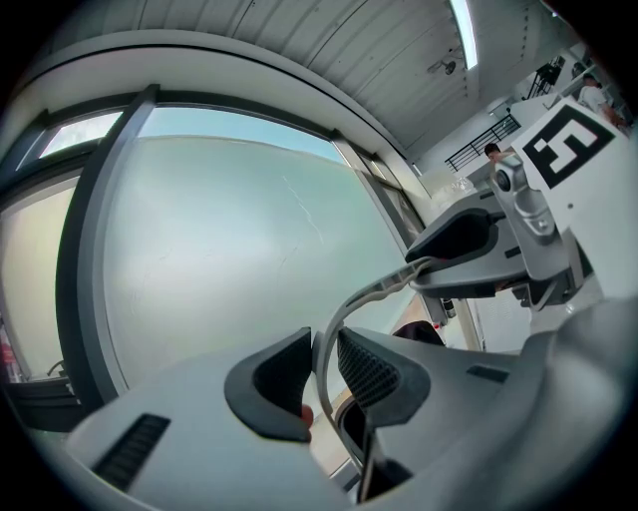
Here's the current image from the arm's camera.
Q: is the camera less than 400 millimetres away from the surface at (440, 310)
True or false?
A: False
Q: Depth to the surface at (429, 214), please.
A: 170.3 centimetres from the camera.
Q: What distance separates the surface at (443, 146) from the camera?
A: Close to 242.3 centimetres.
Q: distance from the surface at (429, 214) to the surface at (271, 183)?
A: Approximately 197.9 centimetres.
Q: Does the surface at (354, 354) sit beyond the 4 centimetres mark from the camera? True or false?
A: True
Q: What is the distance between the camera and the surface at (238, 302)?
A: That's 38.8 centimetres.
